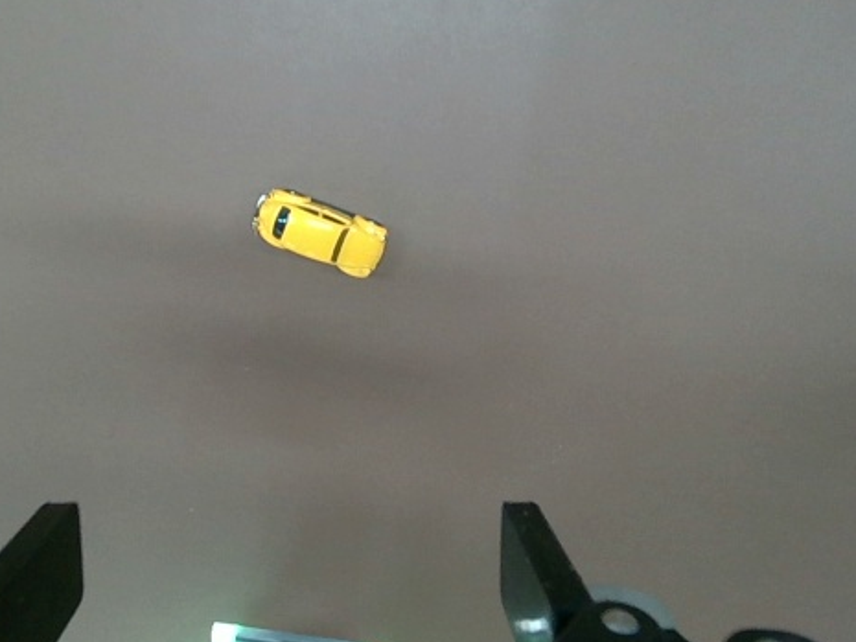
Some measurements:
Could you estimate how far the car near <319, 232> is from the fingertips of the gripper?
approx. 0.407 m
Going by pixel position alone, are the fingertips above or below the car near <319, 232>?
below
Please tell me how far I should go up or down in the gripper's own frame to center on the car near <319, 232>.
0.038 m up
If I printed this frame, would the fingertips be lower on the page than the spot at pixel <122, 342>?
yes
